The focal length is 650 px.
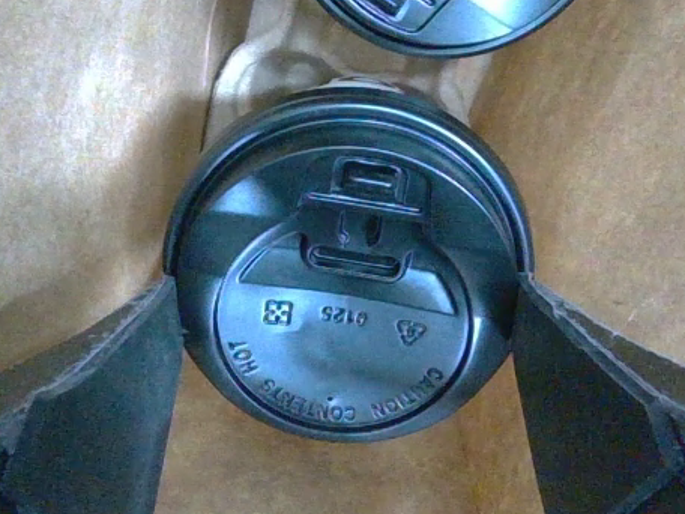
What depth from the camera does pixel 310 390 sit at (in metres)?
0.154

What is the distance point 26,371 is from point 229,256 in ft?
0.176

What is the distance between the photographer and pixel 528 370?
134 millimetres

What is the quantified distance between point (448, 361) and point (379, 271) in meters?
0.026

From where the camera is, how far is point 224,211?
0.136 metres

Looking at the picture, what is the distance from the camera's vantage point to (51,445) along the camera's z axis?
0.270ft

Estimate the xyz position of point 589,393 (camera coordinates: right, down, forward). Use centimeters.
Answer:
(3.8, 2.1, 9.9)

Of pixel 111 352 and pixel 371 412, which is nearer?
pixel 111 352

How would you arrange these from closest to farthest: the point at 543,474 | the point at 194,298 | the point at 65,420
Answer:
1. the point at 65,420
2. the point at 543,474
3. the point at 194,298

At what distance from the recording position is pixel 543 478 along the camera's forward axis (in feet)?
0.407

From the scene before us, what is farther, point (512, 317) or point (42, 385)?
point (512, 317)

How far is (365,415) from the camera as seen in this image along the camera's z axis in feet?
0.502

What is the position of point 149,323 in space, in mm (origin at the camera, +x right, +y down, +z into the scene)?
(-35, 12, 121)

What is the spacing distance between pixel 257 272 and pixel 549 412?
66 millimetres

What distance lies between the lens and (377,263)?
140 millimetres

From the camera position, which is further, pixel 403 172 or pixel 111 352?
pixel 403 172

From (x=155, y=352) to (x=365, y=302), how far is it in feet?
0.151

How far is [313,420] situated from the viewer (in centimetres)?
15.6

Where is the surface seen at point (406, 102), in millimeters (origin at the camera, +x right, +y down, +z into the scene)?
(14, -33, 138)

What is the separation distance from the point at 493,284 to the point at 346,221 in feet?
0.112

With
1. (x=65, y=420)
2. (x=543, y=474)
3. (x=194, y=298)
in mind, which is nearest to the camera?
(x=65, y=420)

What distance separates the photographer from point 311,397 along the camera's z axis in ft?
0.507
